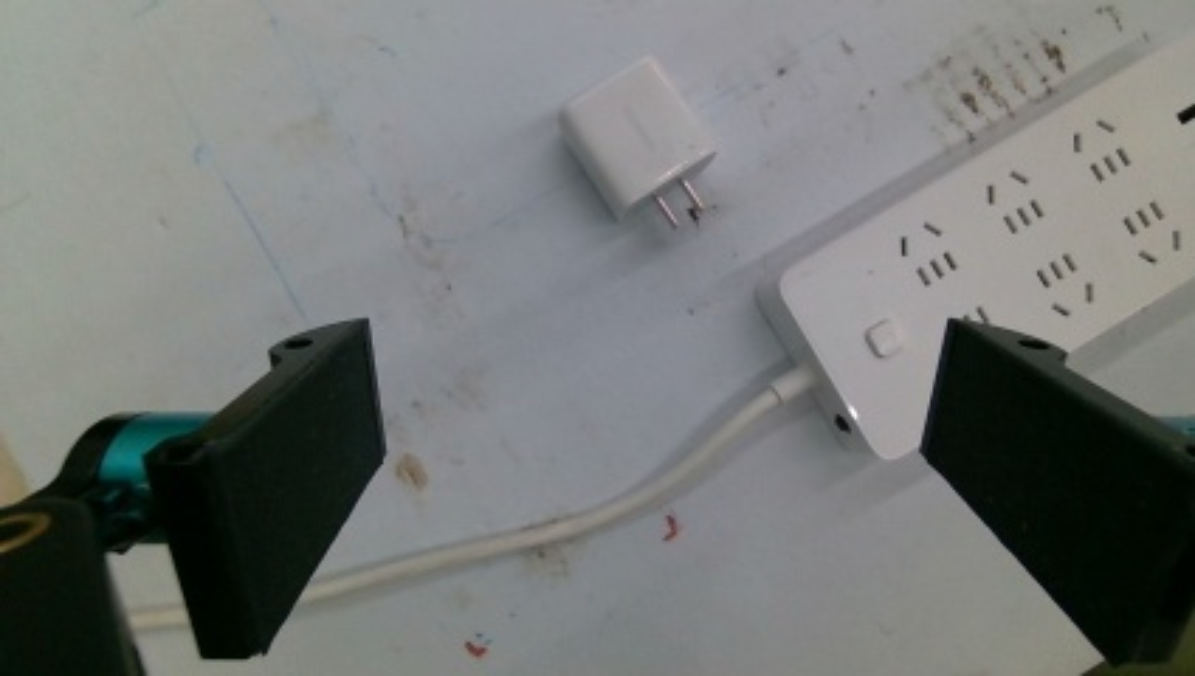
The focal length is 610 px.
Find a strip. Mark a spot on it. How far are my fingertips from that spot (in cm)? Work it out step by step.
Where the fingertips would meet: at (649, 378), depth ≈ 11.4 cm
Strip: at (1018, 238), depth ≈ 24.2 cm
Forward = object depth - fingertip depth = 24.2 - 11.4 = 12.8 cm
Right of the fingertips ≈ 15.8 cm
Down from the fingertips ≈ -4.7 cm
Distance = sqrt(forward^2 + right^2 + down^2) = sqrt(12.8^2 + 15.8^2 + (-4.7)^2) = 20.9 cm
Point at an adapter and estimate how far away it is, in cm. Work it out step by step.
Location: (641, 136)
Edges: (592, 183), (696, 115)
Size in pixels = sqrt((696 - 592)^2 + (183 - 115)^2) = 124 px
Real size ≈ 4.9 cm
Distance = focal length * real size / size in pixels = 610 * 4.9 / 124 = 24.1 cm
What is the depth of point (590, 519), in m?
0.257
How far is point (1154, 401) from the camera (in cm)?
26.9
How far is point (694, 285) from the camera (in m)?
0.266
